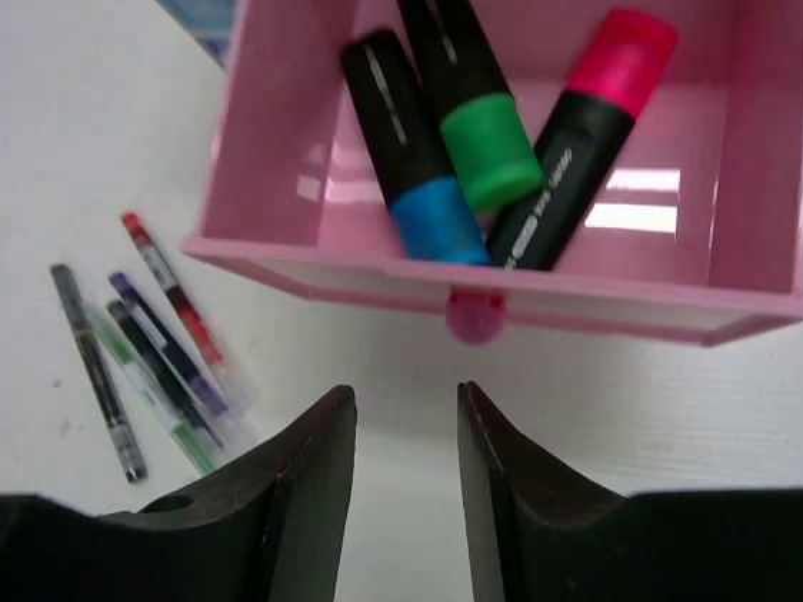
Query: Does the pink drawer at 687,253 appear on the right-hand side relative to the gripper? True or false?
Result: True
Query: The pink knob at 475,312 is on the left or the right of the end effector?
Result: right
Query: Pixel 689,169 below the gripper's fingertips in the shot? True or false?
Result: False
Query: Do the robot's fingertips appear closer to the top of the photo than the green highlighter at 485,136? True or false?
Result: False
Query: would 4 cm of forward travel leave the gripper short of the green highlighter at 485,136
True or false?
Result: True
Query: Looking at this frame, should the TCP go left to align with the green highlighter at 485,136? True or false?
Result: False
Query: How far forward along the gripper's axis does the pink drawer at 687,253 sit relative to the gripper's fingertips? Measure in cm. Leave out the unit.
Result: 5.6
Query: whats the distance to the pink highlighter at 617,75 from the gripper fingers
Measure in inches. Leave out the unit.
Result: 5.0
